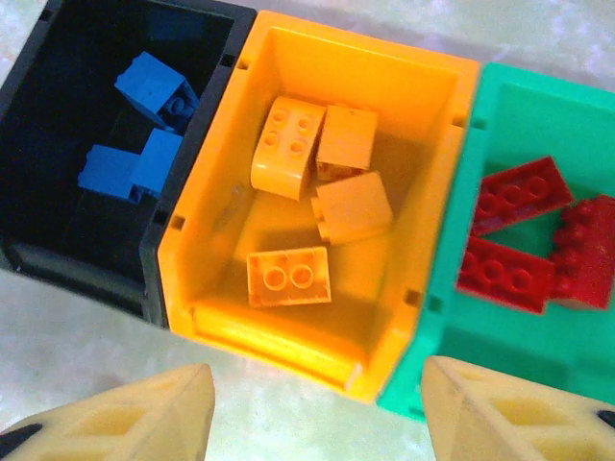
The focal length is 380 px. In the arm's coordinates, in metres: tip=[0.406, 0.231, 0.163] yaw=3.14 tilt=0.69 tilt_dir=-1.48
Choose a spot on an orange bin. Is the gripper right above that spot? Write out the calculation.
Orange bin: at (347, 343)
Spot straight below the gripper: (331, 351)
Error right in the image ~ 0.008 m
Error up in the image ~ 0.003 m
Image right, in the arm's axes = (cos(yaw), sin(yaw)) = (cos(3.14), sin(3.14)) = (-1.000, 0.002)
Image up, in the arm's axes = (-sin(yaw), cos(yaw)) = (-0.002, -1.000)
Move = error right * image right + error up * image up = 0.008 * (-1.000, 0.002) + 0.003 * (-0.002, -1.000) = (-0.008, -0.003) m
New position = tip + move = (0.406, 0.231) + (-0.008, -0.003) = (0.398, 0.228) m
Distance to move = sqrt((-0.008)**2 + (-0.003)**2) = 0.009 m
Lined up (within 0.02 m)? 0.009 < 0.02, so yes
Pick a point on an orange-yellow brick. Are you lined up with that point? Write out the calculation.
Orange-yellow brick: at (284, 148)
Spot straight below the gripper: (331, 351)
Error right in the image ~ -0.024 m
Error up in the image ~ 0.115 m
Image right, in the arm's axes = (cos(yaw), sin(yaw)) = (cos(3.14), sin(3.14)) = (-1.000, 0.002)
Image up, in the arm's axes = (-sin(yaw), cos(yaw)) = (-0.002, -1.000)
Move = error right * image right + error up * image up = -0.024 * (-1.000, 0.002) + 0.115 * (-0.002, -1.000) = (0.024, -0.115) m
New position = tip + move = (0.406, 0.231) + (0.024, -0.115) = (0.430, 0.116) m
Distance to move = sqrt(0.024**2 + (-0.115)**2) = 0.117 m
Lined up (within 0.02 m)? 0.117 >= 0.02, so no
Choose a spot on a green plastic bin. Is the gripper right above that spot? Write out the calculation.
Green plastic bin: at (530, 115)
Spot straight below the gripper: (331, 351)
Error right in the image ~ 0.110 m
Error up in the image ~ 0.117 m
Image right, in the arm's axes = (cos(yaw), sin(yaw)) = (cos(3.14), sin(3.14)) = (-1.000, 0.002)
Image up, in the arm's axes = (-sin(yaw), cos(yaw)) = (-0.002, -1.000)
Move = error right * image right + error up * image up = 0.110 * (-1.000, 0.002) + 0.117 * (-0.002, -1.000) = (-0.110, -0.117) m
New position = tip + move = (0.406, 0.231) + (-0.110, -0.117) = (0.296, 0.114) m
Distance to move = sqrt((-0.110)**2 + (-0.117)**2) = 0.161 m
Lined up (within 0.02 m)? 0.161 >= 0.02, so no
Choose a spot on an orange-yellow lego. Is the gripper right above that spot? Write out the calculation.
Orange-yellow lego: at (349, 129)
Spot straight below the gripper: (331, 351)
Error right in the image ~ 0.015 m
Error up in the image ~ 0.129 m
Image right, in the arm's axes = (cos(yaw), sin(yaw)) = (cos(3.14), sin(3.14)) = (-1.000, 0.002)
Image up, in the arm's axes = (-sin(yaw), cos(yaw)) = (-0.002, -1.000)
Move = error right * image right + error up * image up = 0.015 * (-1.000, 0.002) + 0.129 * (-0.002, -1.000) = (-0.015, -0.129) m
New position = tip + move = (0.406, 0.231) + (-0.015, -0.129) = (0.391, 0.102) m
Distance to move = sqrt((-0.015)**2 + (-0.129)**2) = 0.130 m
Lined up (within 0.02 m)? 0.130 >= 0.02, so no
